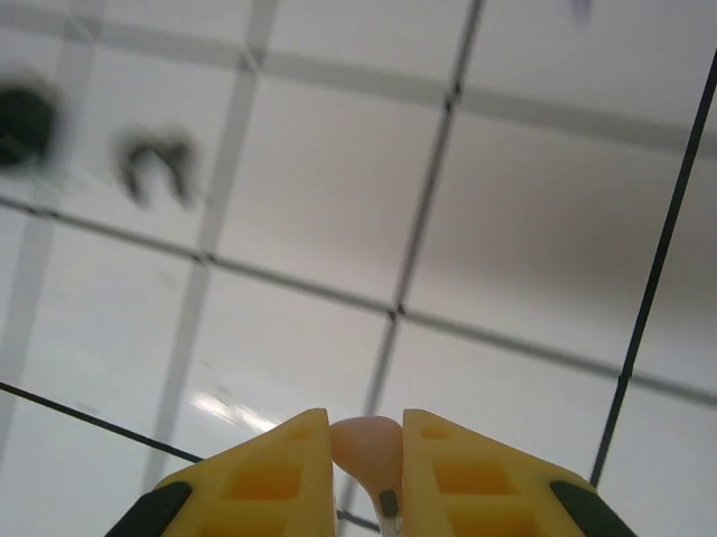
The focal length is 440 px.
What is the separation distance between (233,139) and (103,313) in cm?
11.4

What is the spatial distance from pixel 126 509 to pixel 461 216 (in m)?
0.226

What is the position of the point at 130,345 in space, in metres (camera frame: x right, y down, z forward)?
(-0.117, 0.037, 0.227)

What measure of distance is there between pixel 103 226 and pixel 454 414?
0.199 metres

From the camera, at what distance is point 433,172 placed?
7.77 inches

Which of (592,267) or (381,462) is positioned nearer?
(381,462)

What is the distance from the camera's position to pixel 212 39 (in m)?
0.216

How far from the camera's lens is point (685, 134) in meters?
0.178

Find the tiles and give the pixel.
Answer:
(224, 408)

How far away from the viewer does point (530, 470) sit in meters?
0.066

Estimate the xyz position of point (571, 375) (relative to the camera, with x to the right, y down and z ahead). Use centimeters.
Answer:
(9.1, 4.4, 18.7)

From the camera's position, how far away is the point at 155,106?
22.3 centimetres

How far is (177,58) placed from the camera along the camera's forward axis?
220 mm

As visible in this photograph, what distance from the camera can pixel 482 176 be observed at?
0.193 m

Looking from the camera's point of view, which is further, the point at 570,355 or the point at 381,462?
the point at 570,355

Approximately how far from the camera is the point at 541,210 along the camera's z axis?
0.189 m

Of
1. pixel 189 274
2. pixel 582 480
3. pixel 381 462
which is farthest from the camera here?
pixel 189 274

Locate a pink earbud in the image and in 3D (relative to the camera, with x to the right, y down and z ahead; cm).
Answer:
[362, 440], at (0.1, 3.4, 9.0)

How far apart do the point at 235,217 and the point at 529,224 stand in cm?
13.6
